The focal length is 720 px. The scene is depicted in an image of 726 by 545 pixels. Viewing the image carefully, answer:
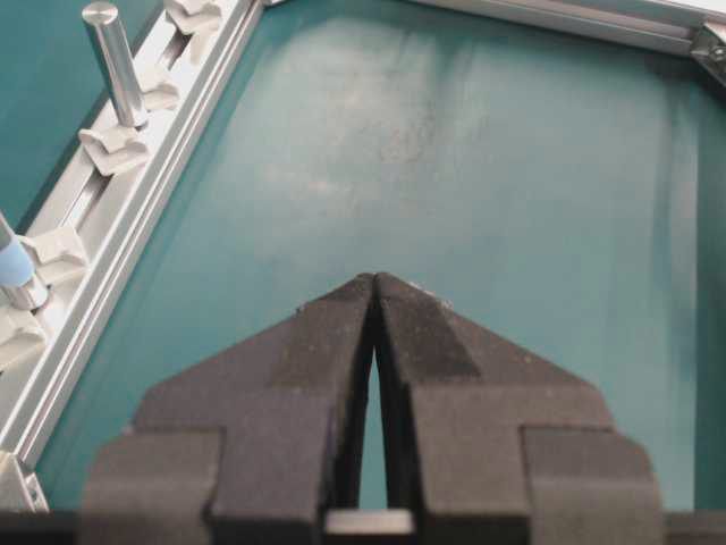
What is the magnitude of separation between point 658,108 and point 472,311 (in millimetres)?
143

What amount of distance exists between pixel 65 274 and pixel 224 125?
10.4cm

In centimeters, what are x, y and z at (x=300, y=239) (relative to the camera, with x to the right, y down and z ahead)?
(-1.9, -1.1, 28.3)

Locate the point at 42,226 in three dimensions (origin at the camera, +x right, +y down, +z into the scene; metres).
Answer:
(-0.106, -0.014, 0.248)

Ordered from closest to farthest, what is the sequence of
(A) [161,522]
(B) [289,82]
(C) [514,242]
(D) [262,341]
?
1. (A) [161,522]
2. (D) [262,341]
3. (C) [514,242]
4. (B) [289,82]

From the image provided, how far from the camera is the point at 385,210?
292 millimetres

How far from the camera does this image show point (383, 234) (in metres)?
0.286

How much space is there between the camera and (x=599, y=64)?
1.121 feet

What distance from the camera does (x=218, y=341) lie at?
25.9 centimetres

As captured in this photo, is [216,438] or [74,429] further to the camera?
[74,429]

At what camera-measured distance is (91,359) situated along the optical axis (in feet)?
0.829

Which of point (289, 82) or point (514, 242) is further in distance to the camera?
point (289, 82)

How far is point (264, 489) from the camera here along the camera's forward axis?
6.7 cm

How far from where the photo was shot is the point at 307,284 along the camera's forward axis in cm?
27.3

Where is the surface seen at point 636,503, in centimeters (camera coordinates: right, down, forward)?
(2.6, 2.1, 6.5)

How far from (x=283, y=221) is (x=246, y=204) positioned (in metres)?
0.017

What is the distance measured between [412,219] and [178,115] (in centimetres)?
10.0

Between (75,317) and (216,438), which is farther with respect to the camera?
(75,317)

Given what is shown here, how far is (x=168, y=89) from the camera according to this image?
0.277 meters

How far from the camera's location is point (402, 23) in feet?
1.146

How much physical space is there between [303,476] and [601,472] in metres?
0.028

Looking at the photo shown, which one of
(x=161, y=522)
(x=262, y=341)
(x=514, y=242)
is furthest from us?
(x=514, y=242)

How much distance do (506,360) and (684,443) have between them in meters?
0.191
